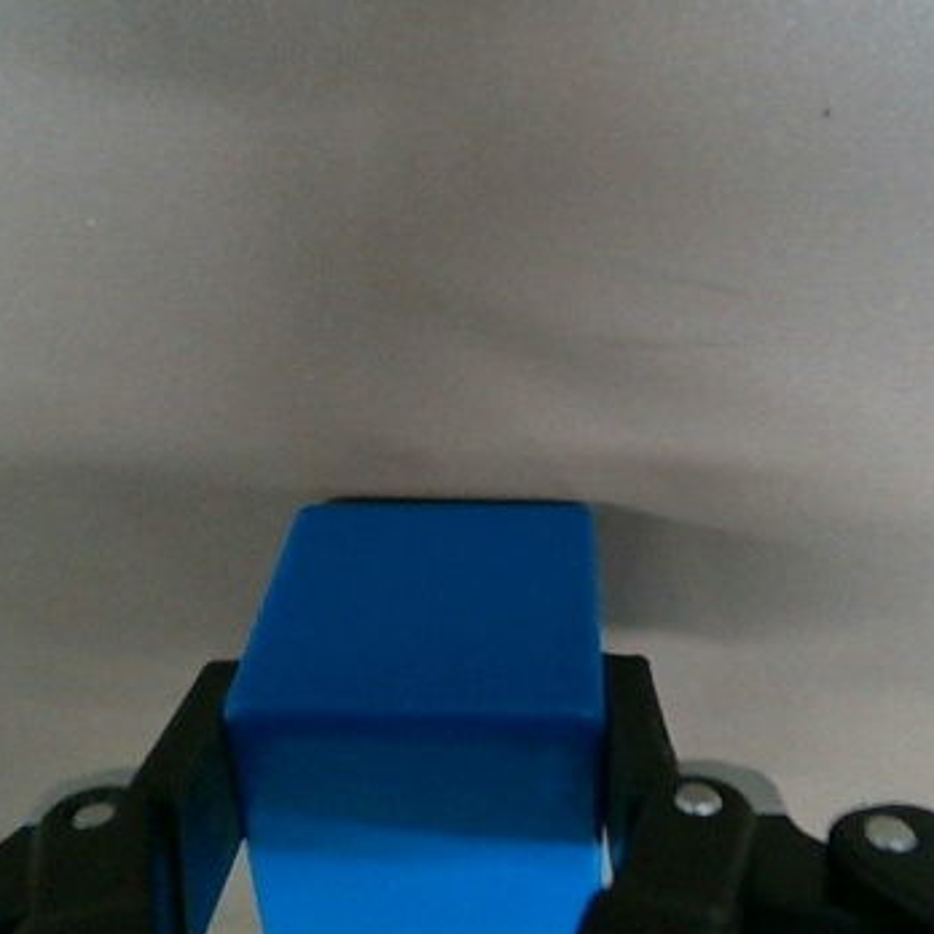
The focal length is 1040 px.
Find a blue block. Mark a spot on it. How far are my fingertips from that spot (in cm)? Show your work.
Where the fingertips would meet: at (423, 704), depth ≈ 16.4 cm
Blue block: at (417, 645), depth ≈ 14.3 cm
Forward = object depth − fingertip depth = 14.3 − 16.4 = -2.1 cm
Right of the fingertips ≈ 0.0 cm
Down from the fingertips ≈ -1.6 cm
Straight-line distance = √(forward² + right² + down²) = √((-2.1)² + 0.0² + (-1.6)²) = 2.6 cm
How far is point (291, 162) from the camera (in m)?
0.15
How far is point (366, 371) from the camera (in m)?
0.17
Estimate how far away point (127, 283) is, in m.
0.17
